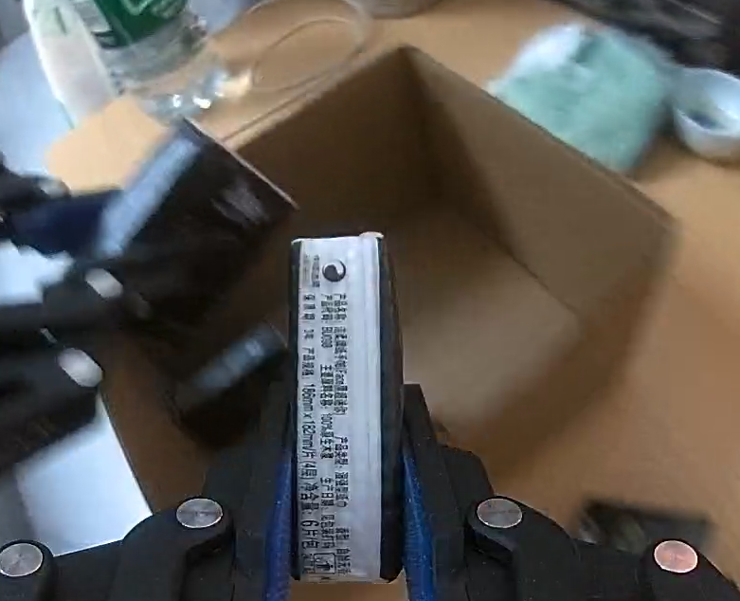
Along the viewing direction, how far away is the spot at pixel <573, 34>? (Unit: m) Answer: The depth is 0.375 meters.
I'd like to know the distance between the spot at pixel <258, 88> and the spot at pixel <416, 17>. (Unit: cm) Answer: Around 16.0 centimeters.
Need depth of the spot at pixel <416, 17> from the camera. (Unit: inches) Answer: Approximately 19.4 inches.
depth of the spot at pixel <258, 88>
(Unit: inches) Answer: Looks like 19.2 inches.
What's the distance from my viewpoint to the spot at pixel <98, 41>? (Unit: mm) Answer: Approximately 397 millimeters.
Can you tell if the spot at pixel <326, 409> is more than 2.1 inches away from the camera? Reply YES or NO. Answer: YES
